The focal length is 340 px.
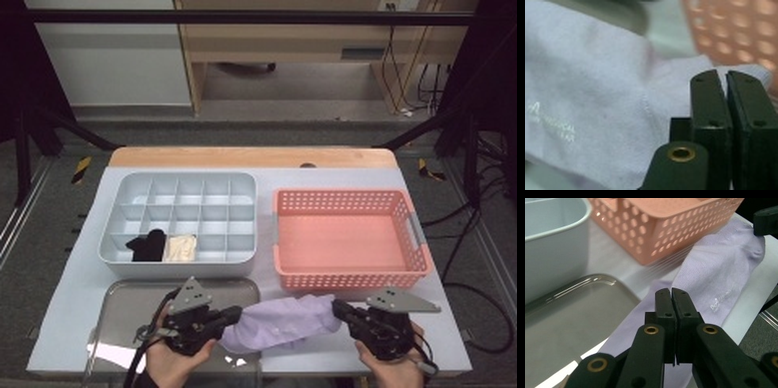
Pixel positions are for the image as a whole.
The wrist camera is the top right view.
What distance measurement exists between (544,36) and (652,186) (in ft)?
0.409

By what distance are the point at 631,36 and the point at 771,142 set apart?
10.3 centimetres

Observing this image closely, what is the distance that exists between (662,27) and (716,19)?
0.275 ft

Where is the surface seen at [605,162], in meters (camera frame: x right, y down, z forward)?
(-0.018, 0.028, 0.146)

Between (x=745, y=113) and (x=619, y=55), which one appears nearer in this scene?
(x=745, y=113)

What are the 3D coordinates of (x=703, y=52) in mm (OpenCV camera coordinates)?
(36, -29, 231)

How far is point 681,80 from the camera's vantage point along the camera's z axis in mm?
142

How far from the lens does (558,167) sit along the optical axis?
0.539ft

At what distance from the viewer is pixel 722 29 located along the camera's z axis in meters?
0.198

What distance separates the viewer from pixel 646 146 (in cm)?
13.5

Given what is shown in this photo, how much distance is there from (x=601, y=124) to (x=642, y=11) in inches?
6.00

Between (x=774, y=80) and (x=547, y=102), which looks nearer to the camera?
(x=547, y=102)

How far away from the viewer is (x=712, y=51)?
0.725 ft

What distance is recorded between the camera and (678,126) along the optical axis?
0.302ft

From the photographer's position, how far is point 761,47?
183mm

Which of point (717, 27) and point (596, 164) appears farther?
point (717, 27)

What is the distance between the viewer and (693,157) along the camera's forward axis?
69 mm
